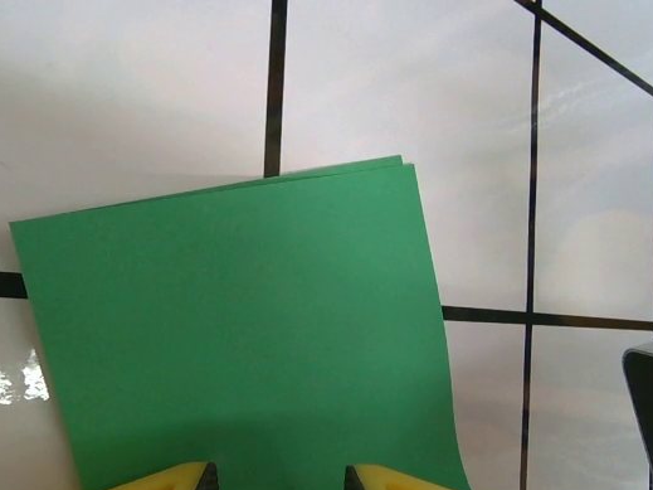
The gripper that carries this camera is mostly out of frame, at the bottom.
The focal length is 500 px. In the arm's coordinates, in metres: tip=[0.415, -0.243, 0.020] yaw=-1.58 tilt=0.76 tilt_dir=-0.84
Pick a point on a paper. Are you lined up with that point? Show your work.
Paper: pixel (240, 341)
Spot straight below the gripper: (256, 474)
Gap right in the picture ≈ -0.004 m
Gap up in the picture ≈ 0.027 m
Picture right, in the arm's axes = (cos(yaw), sin(yaw)) = (cos(-1.58), sin(-1.58)) = (-0.009, -1.000)
Picture up, in the arm's axes = (-sin(yaw), cos(yaw)) = (1.000, -0.009)
Move = gap right × picture right + gap up × picture up = -0.004 × (-0.009, -1.000) + 0.027 × (1.000, -0.009) = (0.027, 0.004) m
Goal = tip + move = (0.415, -0.243) + (0.027, 0.004) = (0.442, -0.239) m
Length of the move = √(0.027² + 0.004²) = 0.027 m
Lined up (within 0.02 m)? 0.027 ≥ 0.02, so no
